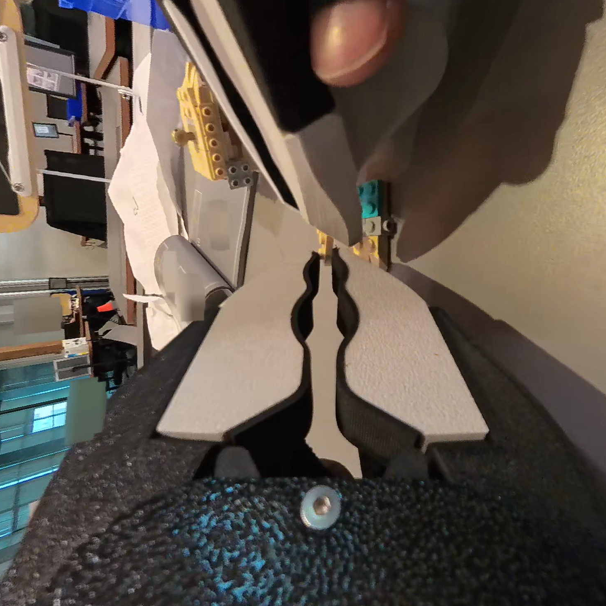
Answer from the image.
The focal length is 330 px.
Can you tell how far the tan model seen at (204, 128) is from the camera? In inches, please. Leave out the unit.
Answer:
7.2
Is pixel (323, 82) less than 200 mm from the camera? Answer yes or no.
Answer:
yes
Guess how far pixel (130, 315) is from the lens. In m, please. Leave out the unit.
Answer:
1.785
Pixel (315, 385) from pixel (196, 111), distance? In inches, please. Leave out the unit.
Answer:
6.7
